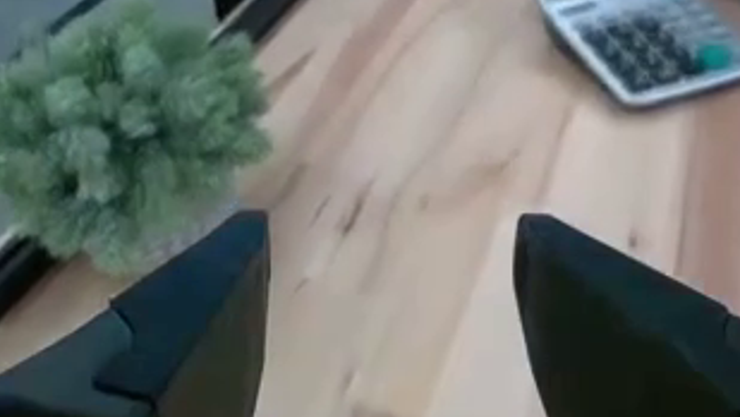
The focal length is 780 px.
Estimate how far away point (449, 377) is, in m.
0.37
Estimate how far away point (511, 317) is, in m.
0.40
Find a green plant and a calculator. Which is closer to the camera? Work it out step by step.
Green plant: at (116, 135), depth: about 37.2 cm
Calculator: at (647, 37), depth: about 56.2 cm
Comparison: 37.2 < 56.2
Answer: green plant
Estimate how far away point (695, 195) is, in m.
0.46
